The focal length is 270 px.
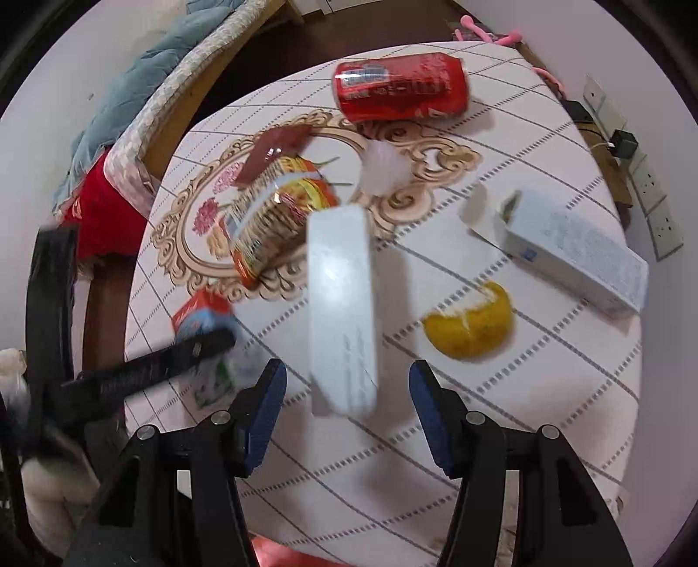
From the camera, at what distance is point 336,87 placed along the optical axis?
16.8 cm

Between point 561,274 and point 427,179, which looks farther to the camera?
point 427,179

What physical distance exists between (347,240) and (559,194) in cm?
16.5

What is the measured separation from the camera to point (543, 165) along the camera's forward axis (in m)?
0.15

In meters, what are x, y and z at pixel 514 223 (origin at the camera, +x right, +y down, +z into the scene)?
(0.093, -0.041, 0.124)

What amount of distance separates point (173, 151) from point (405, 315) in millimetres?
938

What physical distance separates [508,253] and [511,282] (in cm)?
1.9

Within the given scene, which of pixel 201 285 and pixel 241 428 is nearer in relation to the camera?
pixel 241 428

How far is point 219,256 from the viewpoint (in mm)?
241

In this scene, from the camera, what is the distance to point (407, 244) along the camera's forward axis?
0.18m

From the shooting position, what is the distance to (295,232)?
198 mm

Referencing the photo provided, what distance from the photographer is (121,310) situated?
110.7 centimetres

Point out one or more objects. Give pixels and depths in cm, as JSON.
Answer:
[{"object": "orange peel", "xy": [473, 321], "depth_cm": 13.0}, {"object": "red can", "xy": [402, 90], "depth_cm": 15.6}, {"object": "flat white box", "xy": [343, 305], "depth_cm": 14.7}, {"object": "noodle packet", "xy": [275, 214], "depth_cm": 18.7}, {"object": "brown sachet", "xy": [273, 151], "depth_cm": 23.2}, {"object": "opened white carton", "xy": [572, 257], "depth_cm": 10.9}]

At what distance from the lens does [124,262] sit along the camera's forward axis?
3.937 ft

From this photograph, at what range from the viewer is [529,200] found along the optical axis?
0.400 feet

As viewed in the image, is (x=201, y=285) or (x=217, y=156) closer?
(x=201, y=285)

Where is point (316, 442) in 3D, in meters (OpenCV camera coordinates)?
(-0.021, 0.104, 0.169)

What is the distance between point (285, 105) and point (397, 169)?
0.688ft
